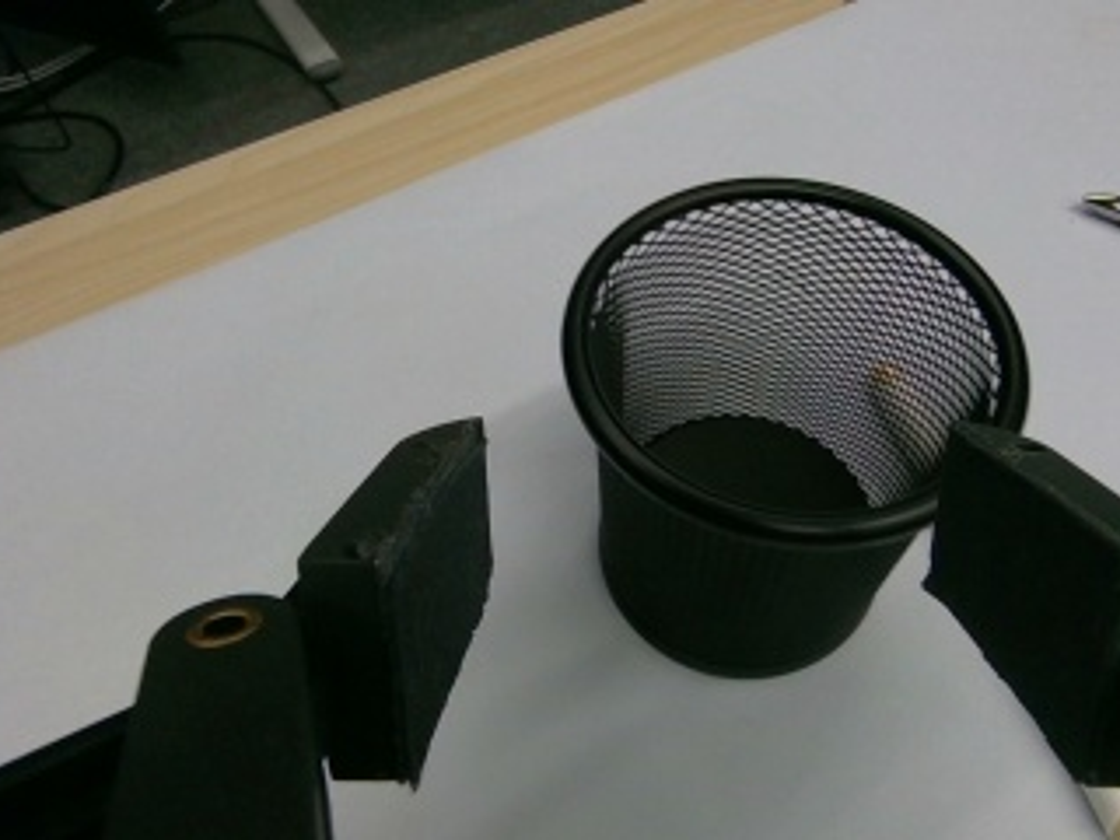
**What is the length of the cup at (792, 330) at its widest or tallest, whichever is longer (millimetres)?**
~118 mm

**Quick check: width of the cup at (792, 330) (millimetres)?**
~82 mm

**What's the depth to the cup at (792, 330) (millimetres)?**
~210 mm

